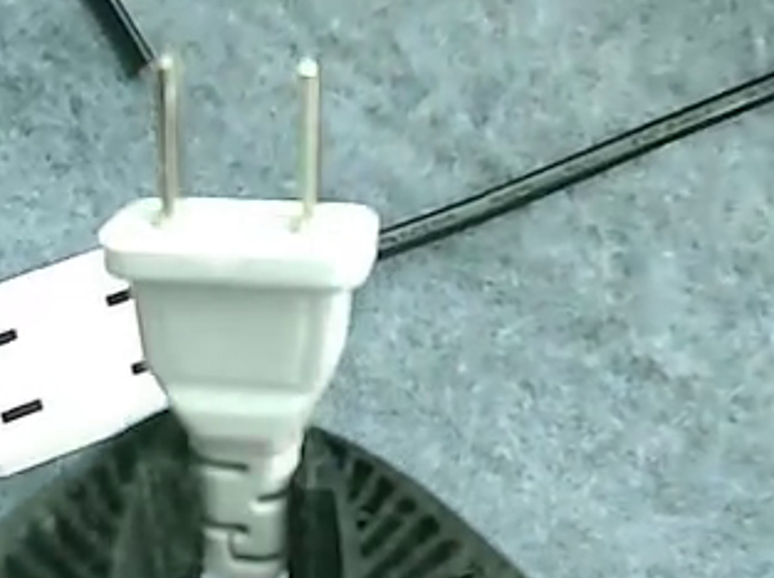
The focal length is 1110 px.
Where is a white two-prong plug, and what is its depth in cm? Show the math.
Position in the image: (246, 285)
Edge pixels: (115, 275), (345, 343)
Span in the image = √((345 − 115)² + (343 − 275)²) = 240 px
Physical span ≈ 2.2 cm
Depth = focal length × physical span / span in the image = 1110 × 2.2 / 240 = 10.2 cm
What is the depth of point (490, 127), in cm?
21.3
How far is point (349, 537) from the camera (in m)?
0.101
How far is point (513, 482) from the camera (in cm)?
20.2
